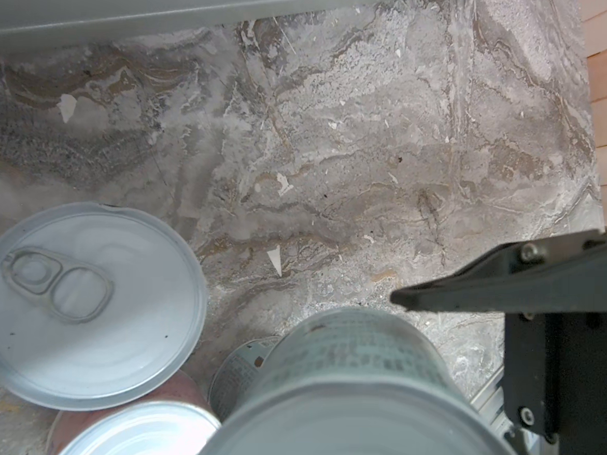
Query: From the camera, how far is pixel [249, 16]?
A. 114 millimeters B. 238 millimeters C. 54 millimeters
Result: B
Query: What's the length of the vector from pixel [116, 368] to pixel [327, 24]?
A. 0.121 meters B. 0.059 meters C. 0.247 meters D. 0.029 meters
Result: C
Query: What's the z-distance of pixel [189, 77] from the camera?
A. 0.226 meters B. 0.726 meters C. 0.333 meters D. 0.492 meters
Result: A
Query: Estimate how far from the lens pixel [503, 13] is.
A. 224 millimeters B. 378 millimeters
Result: B
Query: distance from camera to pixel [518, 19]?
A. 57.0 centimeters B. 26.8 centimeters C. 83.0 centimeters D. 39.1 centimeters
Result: D
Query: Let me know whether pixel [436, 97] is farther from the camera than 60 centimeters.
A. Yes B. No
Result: B
